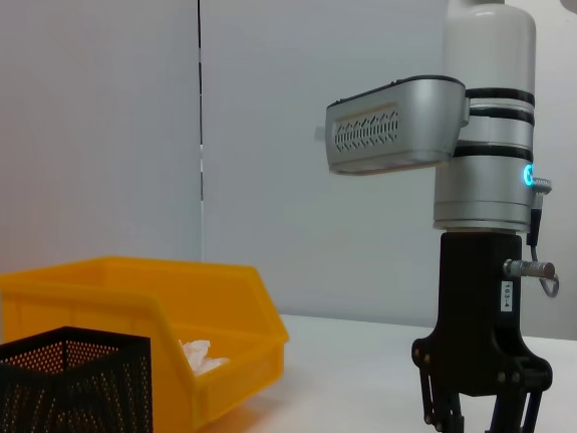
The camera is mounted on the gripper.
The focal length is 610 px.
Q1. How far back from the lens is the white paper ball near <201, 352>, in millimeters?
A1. That's 502 mm.

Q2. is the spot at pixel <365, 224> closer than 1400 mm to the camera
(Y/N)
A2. Y

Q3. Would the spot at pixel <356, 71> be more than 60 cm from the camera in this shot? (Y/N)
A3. Y

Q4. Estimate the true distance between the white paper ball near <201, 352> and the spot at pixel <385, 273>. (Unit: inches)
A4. I'd say 15.6 in.

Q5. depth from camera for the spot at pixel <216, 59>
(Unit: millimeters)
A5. 906 mm or so.

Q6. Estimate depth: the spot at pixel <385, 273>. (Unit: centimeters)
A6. I'd estimate 83.9 cm.

